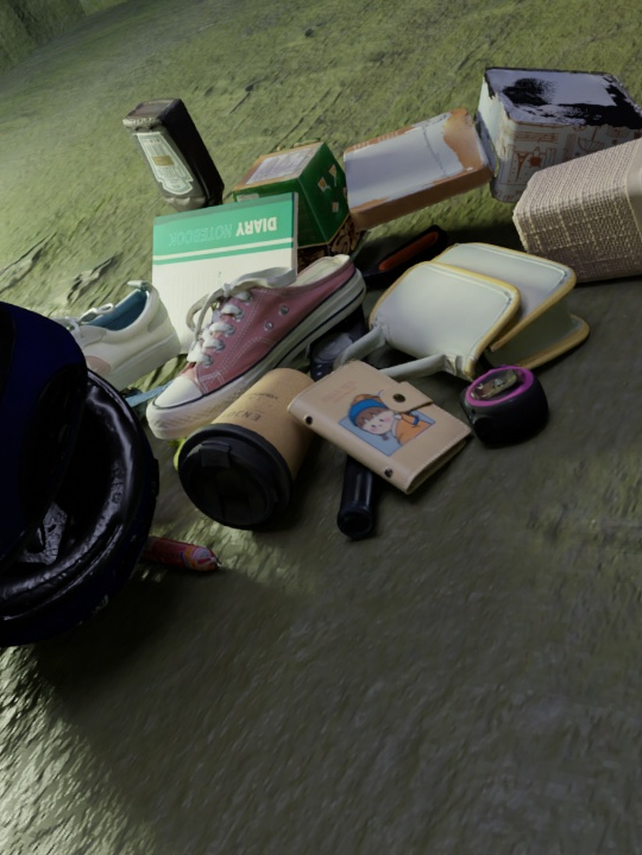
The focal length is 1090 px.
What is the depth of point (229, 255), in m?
1.085
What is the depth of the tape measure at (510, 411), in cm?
78.9
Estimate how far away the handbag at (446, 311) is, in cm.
88.1
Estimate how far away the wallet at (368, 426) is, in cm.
81.5
